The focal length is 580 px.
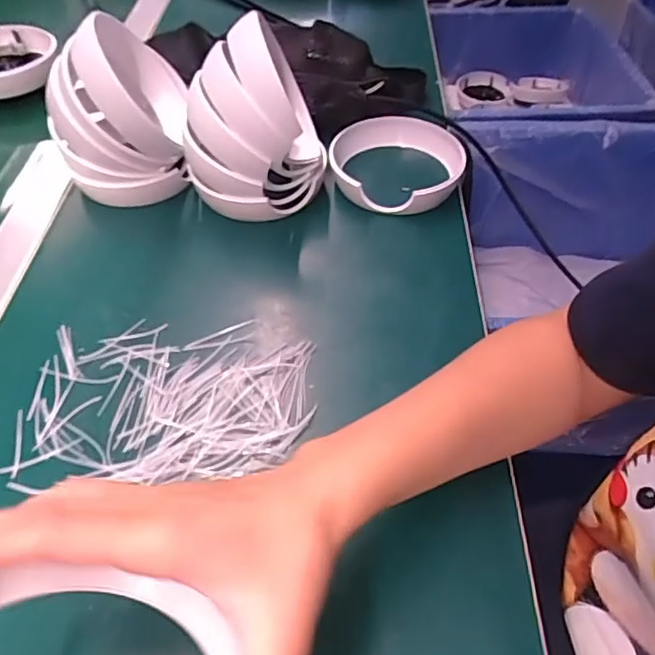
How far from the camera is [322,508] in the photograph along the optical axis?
0.728 ft

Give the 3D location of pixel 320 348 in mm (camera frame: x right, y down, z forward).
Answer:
(-4, 14, 400)

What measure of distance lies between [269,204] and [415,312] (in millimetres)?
152

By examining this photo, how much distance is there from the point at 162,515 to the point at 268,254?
1.104 ft

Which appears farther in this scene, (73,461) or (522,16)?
(522,16)

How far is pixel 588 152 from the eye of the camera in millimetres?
895

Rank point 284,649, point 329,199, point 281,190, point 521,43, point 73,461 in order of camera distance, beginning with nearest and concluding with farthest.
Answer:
point 284,649 < point 73,461 < point 281,190 < point 329,199 < point 521,43

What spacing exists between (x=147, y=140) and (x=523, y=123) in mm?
680

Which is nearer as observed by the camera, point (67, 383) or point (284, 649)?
point (284, 649)

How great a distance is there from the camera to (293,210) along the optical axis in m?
0.490

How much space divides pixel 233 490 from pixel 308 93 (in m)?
0.421

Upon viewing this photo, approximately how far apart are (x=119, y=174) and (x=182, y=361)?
7.13 inches

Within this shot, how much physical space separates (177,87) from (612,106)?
784 millimetres

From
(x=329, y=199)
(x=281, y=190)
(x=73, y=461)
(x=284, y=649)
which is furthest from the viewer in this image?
(x=329, y=199)

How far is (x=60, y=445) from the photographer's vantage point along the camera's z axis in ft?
1.160

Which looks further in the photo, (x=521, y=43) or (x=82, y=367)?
(x=521, y=43)

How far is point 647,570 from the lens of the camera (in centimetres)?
28.4

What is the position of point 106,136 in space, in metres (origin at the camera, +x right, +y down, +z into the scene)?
(-0.167, -0.145, 0.442)

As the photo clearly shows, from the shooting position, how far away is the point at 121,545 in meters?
0.194

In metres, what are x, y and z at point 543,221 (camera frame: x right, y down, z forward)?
(0.380, -0.185, 1.000)

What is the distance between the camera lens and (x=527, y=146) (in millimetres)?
905

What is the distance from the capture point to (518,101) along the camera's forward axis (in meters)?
1.288

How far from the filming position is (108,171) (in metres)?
0.470
